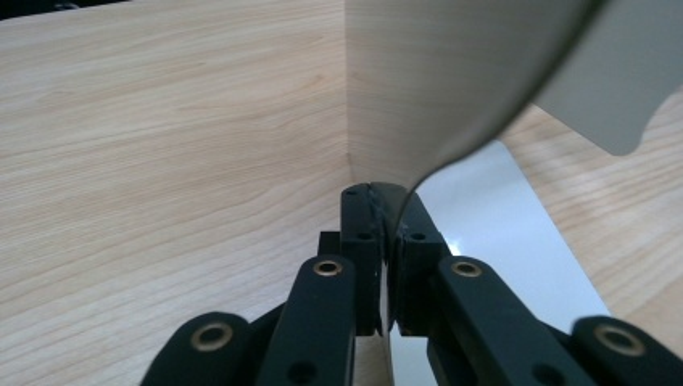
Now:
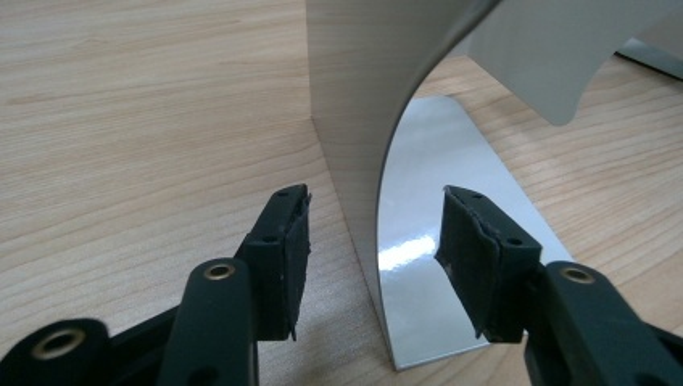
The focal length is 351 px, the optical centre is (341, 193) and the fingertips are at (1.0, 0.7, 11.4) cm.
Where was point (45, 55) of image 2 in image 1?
[9, 110]
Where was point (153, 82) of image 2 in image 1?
[111, 133]
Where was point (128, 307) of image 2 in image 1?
out of view
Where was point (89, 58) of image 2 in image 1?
[51, 111]
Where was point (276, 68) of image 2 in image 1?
[235, 111]
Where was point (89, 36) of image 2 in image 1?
[54, 88]
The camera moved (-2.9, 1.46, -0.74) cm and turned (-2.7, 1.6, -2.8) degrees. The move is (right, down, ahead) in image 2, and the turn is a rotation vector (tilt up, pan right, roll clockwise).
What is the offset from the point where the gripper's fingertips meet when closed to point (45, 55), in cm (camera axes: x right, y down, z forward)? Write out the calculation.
Same point in image 1: (9, 110)
Lens distortion: small
Corrected for the turn = (9, 110) rotated by (2.7, -1.6, 2.8) degrees = (-10, 73)
Shift in x = -10 - 45 = -55 px
Pixels from centre = -10 - 341 = -351 px
Depth = (focal length × move right - pixels from centre × move ahead) / shift = (351 × (-2.9) - (-351) × (-0.74)) / (-55) = (-1017.9 - 259.74) / (-55) = -1277.64 / (-55) = 23.2 cm
Right of the camera ≈ -19.8 cm
Down from the camera ≈ -9.3 cm
From the fingertips = (right, down, depth) - fingertips = (-19.8, -9.3, 23.2) - (1.0, 0.7, 11.4) = (-20.8, -10.0, 11.8) cm
Between the fingers? no
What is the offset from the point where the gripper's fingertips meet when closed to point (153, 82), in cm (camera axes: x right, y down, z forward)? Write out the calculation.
Same point in image 1: (111, 133)
Lens distortion: small
Corrected for the turn = (111, 133) rotated by (2.7, -1.6, 2.8) degrees = (98, 103)
Shift in x = 98 - 153 = -55 px
Pixels from centre = 98 - 341 = -243 px
Depth = (focal length × move right - pixels from centre × move ahead) / shift = (351 × (-2.9) - (-243) × (-0.74)) / (-55) = (-1017.9 - 179.82) / (-55) = -1197.72 / (-55) = 21.8 cm
Right of the camera ≈ -11.8 cm
Down from the camera ≈ -7.0 cm
From the fingertips = (right, down, depth) - fingertips = (-11.8, -7.0, 21.8) - (1.0, 0.7, 11.4) = (-12.8, -7.7, 10.4) cm
Between the fingers? no
